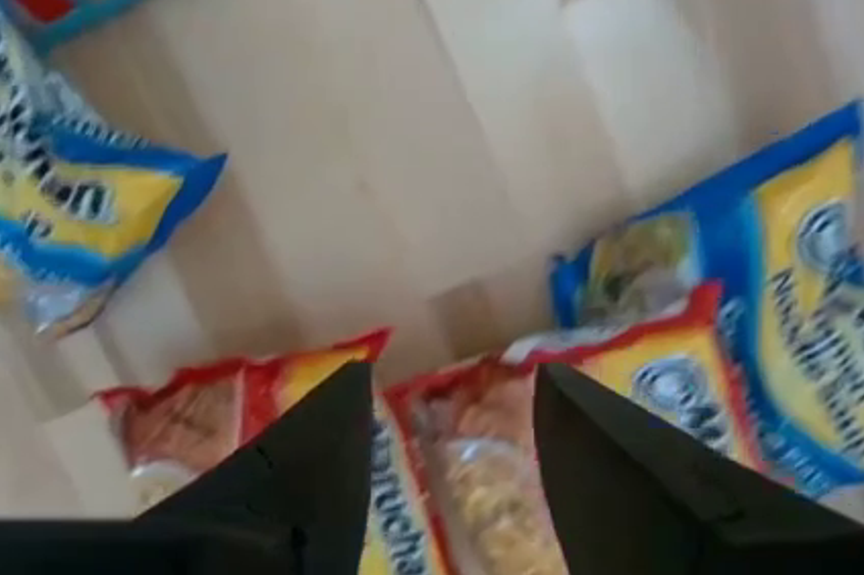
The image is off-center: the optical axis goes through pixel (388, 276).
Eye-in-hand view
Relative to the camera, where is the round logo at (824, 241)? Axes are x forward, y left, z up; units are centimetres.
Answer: [20.4, -13.5, 1.2]
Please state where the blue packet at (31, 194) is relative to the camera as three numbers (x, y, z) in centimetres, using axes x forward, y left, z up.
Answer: [20.3, 11.2, 2.6]
